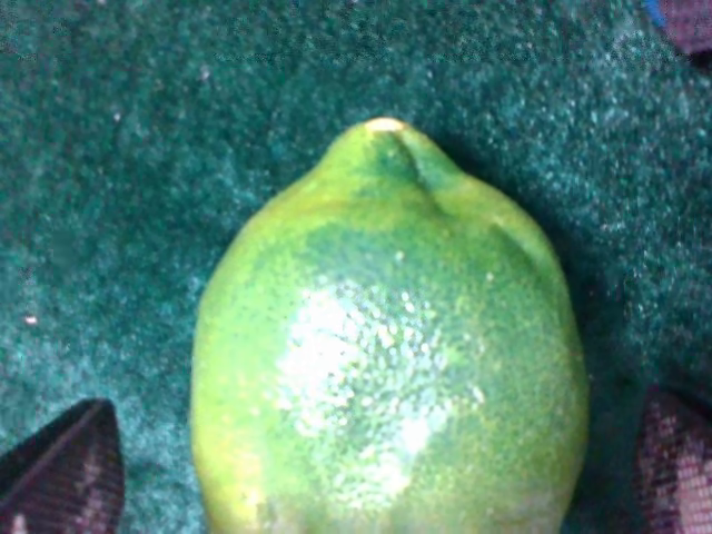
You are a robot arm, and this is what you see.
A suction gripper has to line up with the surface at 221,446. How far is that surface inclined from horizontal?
Roughly 35°
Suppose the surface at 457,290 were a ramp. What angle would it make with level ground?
Roughly 48°
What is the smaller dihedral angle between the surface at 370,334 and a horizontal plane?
Roughly 24°
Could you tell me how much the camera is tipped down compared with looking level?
Roughly 64°
